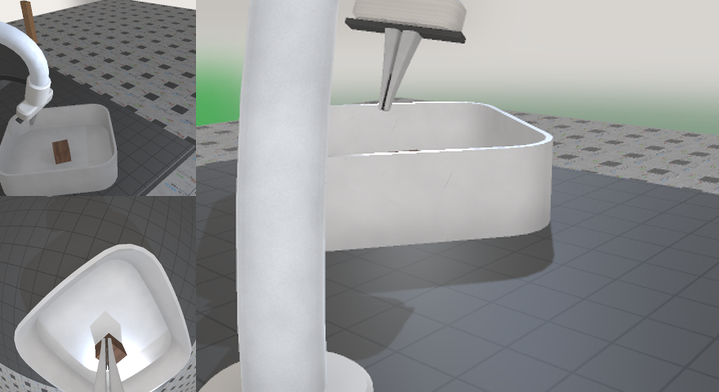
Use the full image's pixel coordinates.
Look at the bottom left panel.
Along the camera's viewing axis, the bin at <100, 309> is 21.9 cm out.
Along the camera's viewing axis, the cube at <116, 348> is 18.4 cm out.
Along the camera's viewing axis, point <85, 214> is 19.6 cm out.
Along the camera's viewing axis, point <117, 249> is 12.8 cm out.
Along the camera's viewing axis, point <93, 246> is 20.6 cm out.
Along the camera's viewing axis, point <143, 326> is 22.8 cm out.
